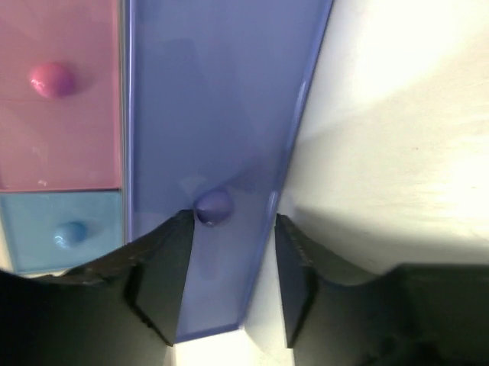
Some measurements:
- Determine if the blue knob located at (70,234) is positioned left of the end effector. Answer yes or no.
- yes
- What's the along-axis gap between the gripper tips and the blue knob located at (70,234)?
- Something like 3.0 cm.
